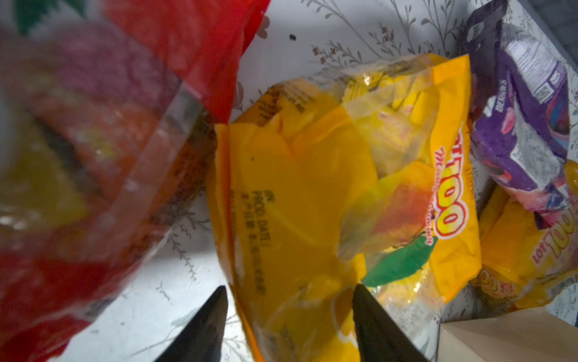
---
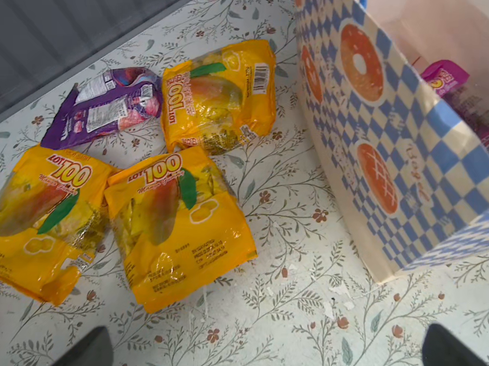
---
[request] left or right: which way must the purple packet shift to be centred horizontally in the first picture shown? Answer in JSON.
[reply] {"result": "left"}
